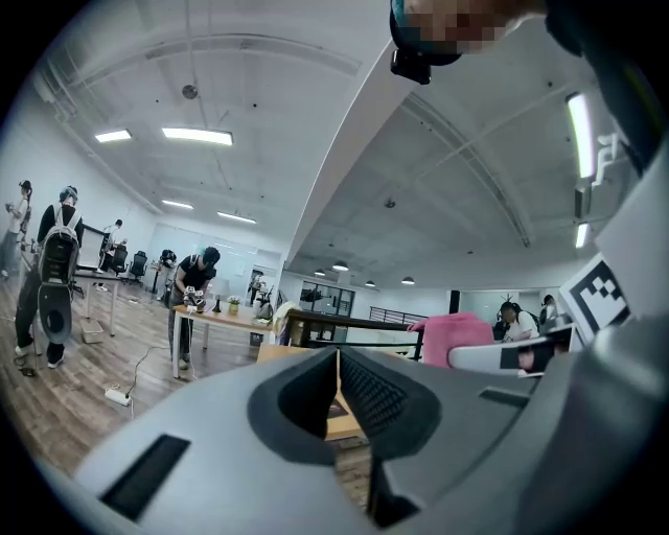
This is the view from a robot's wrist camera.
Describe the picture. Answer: A fisheye view past a grey gripper shows a bright, white-walled room with a wood-look floor, where several people stand or work around tables.
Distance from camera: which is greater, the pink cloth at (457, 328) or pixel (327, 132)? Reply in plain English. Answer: That's pixel (327, 132).
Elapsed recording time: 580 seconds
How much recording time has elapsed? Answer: The elapsed recording time is 580 seconds.
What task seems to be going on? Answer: People practising with hand-held grippers at tables
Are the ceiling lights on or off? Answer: The ceiling lights are on.
